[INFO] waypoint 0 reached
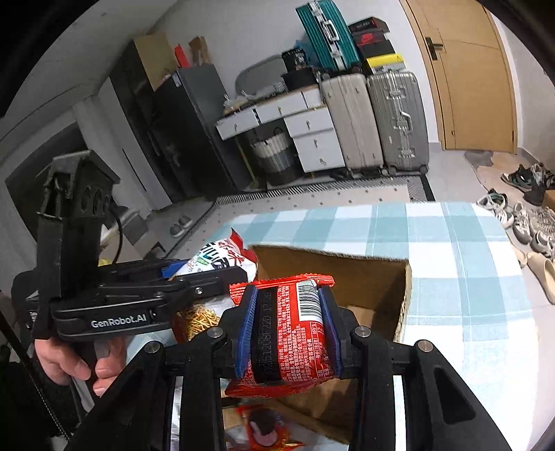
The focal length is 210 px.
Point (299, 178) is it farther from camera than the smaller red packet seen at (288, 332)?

Yep.

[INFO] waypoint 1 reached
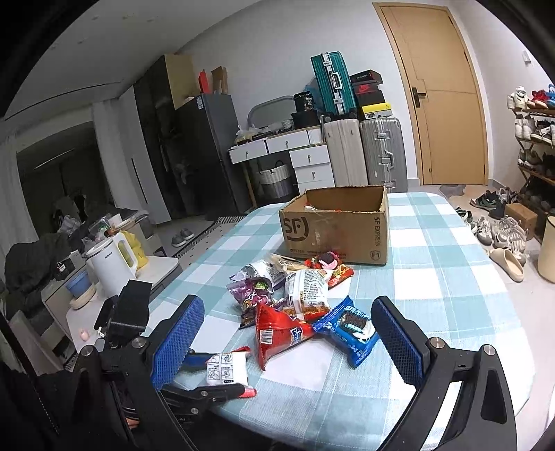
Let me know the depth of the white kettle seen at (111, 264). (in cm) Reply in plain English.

The depth of the white kettle seen at (111, 264) is 57 cm.

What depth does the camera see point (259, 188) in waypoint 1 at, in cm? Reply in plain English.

The photo places point (259, 188) in waypoint 1 at a depth of 228 cm.

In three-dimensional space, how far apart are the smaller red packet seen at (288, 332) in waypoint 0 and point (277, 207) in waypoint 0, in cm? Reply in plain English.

The direct distance between the smaller red packet seen at (288, 332) in waypoint 0 and point (277, 207) in waypoint 0 works out to 151 cm.

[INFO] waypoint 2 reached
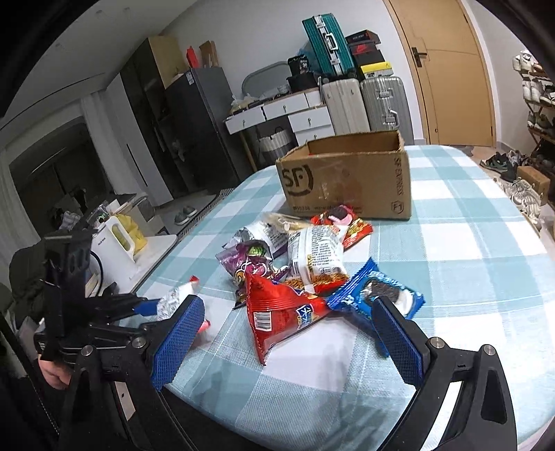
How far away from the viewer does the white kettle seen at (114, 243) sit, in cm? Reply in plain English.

The camera sees the white kettle seen at (114, 243) at a depth of 58 cm.

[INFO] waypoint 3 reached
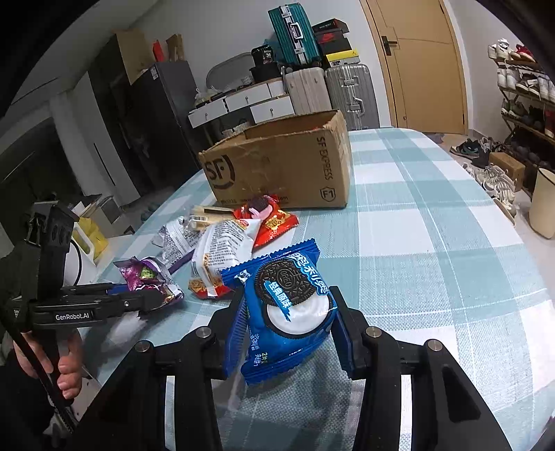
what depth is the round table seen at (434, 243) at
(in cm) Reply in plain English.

From the viewpoint of this photo, the round table seen at (434, 243) is 17 cm away.

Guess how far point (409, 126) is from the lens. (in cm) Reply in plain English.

Point (409, 126) appears at a camera distance of 170 cm.

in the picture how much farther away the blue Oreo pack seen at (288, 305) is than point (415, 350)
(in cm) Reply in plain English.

The blue Oreo pack seen at (288, 305) sits deeper in the scene than point (415, 350), by 3 cm.

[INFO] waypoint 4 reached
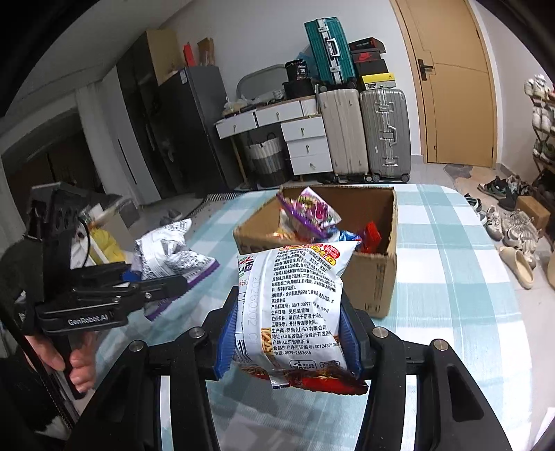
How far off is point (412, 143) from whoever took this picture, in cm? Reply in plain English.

The distance between the lens and point (412, 143) is 166 cm.

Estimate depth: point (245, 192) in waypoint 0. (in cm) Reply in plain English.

Point (245, 192) in waypoint 0 appears at a camera distance of 203 cm.

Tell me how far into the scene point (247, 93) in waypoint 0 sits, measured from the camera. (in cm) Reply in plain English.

The distance between the lens and point (247, 93) in waypoint 0 is 169 cm.

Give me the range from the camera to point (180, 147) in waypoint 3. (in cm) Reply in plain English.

The scene depth at point (180, 147) in waypoint 3 is 182 cm.

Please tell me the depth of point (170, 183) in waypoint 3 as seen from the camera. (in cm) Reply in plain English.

The distance between the lens and point (170, 183) in waypoint 3 is 223 cm.

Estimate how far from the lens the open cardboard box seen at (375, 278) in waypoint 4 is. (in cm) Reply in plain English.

Along the camera's viewing axis, the open cardboard box seen at (375, 278) in waypoint 4 is 19 cm out.

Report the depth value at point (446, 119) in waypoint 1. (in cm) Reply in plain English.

From the look of it, point (446, 119) in waypoint 1 is 146 cm from the camera.

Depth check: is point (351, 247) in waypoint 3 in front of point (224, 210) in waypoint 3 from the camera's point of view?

Yep.

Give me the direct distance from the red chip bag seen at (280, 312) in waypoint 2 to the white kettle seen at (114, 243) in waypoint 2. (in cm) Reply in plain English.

Going straight from the red chip bag seen at (280, 312) in waypoint 2 to the white kettle seen at (114, 243) in waypoint 2 covers 75 cm.

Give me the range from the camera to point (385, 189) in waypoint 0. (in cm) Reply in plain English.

The depth of point (385, 189) in waypoint 0 is 126 cm.

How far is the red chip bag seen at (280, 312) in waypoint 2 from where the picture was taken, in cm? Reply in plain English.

The red chip bag seen at (280, 312) in waypoint 2 lies at roughly 16 cm from the camera.

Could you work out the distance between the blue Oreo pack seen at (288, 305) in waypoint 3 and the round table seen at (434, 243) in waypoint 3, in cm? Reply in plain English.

The estimated distance from the round table seen at (434, 243) in waypoint 3 to the blue Oreo pack seen at (288, 305) in waypoint 3 is 17 cm.

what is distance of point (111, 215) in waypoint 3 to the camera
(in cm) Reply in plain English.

The camera sees point (111, 215) in waypoint 3 at a depth of 135 cm.

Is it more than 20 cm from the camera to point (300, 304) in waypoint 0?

Nope.

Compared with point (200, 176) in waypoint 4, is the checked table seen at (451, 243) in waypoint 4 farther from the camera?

Nope.

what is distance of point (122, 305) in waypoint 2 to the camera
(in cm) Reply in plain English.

The camera's distance to point (122, 305) in waypoint 2 comes out to 18 cm.

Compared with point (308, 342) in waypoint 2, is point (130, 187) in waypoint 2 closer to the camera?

Nope.

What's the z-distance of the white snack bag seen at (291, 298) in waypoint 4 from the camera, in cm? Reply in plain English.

Seen from the camera, the white snack bag seen at (291, 298) in waypoint 4 lies at a depth of 9 cm.

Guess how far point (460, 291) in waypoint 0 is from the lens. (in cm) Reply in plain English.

The camera is separated from point (460, 291) in waypoint 0 by 21 cm.

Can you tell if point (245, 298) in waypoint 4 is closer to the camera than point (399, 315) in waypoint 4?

Yep.

